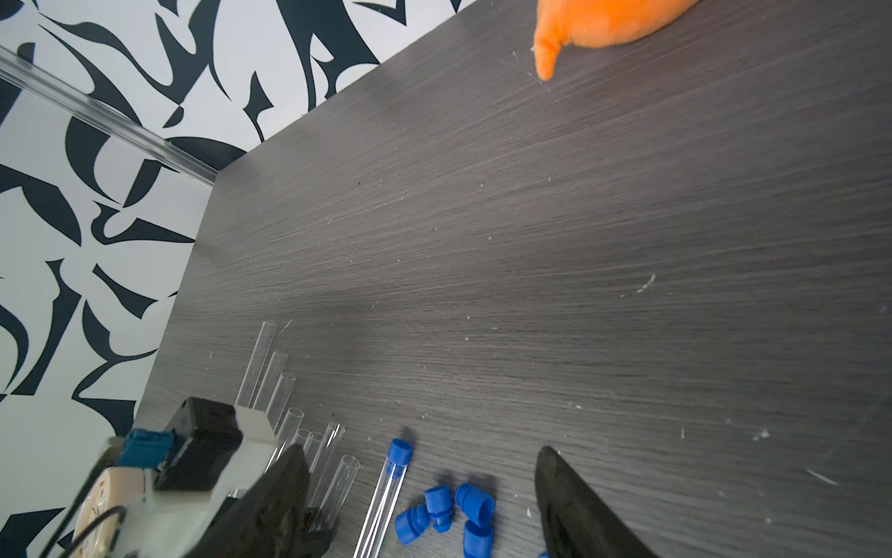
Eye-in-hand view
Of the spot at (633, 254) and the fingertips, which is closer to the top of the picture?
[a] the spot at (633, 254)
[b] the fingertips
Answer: a
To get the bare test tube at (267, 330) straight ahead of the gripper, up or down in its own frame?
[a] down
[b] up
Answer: a
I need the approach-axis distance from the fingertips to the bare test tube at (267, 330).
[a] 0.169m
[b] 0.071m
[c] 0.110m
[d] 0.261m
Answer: d
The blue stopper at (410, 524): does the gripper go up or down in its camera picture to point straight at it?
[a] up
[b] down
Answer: b
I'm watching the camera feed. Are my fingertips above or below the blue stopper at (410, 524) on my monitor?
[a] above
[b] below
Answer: a
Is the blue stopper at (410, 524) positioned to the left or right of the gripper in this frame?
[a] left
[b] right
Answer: a
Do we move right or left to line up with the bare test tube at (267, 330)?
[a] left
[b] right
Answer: a
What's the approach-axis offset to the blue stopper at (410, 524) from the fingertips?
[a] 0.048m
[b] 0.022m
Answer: a
